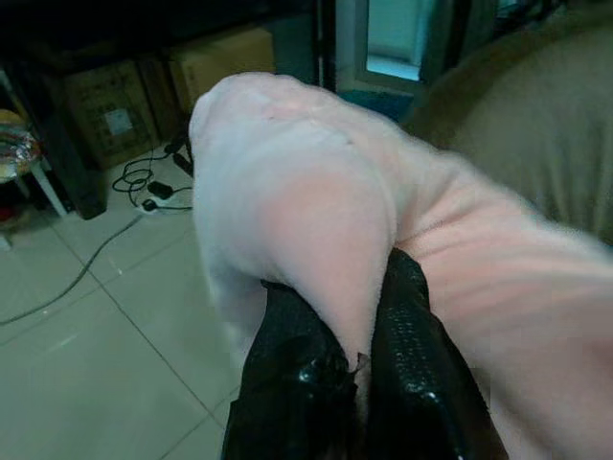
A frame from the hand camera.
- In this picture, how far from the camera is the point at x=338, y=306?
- about 2.4 in
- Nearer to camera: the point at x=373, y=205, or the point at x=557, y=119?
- the point at x=373, y=205
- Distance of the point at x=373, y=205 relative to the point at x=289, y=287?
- about 0.8 in
